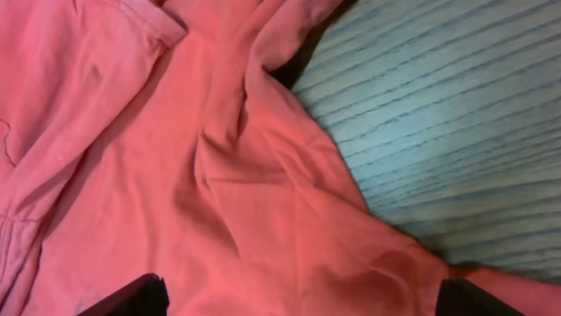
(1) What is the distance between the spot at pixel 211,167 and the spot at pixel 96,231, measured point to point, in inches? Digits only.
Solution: 4.6
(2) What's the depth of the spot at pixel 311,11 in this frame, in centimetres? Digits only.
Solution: 22.2
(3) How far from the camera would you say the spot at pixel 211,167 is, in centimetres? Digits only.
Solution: 24.2
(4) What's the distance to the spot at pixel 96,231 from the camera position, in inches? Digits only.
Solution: 11.2
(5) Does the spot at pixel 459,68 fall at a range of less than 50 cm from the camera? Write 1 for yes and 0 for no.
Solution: 1
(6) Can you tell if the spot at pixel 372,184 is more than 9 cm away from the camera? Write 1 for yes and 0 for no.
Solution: 1
